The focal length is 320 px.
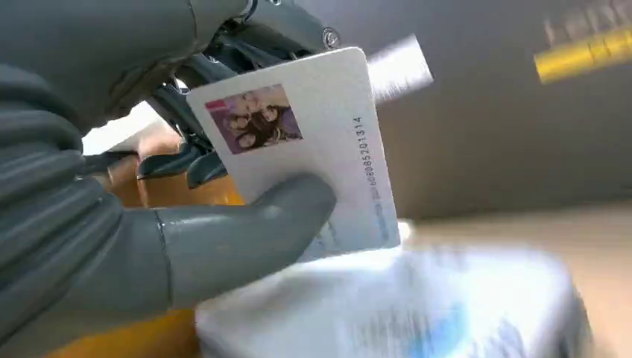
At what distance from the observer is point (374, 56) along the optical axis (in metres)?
0.239

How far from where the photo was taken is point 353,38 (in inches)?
9.48
